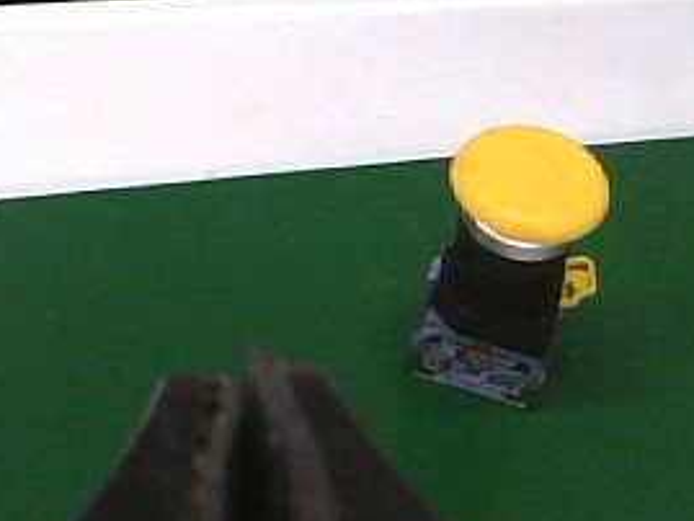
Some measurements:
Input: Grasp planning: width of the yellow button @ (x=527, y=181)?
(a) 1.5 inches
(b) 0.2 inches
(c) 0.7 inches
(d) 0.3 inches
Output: a
